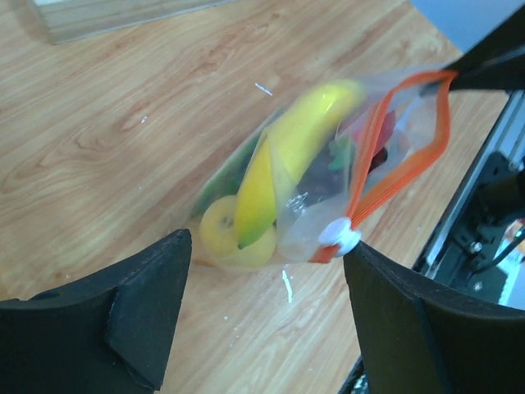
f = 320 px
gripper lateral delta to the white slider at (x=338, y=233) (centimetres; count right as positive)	3.2
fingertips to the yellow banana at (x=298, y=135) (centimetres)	9.7
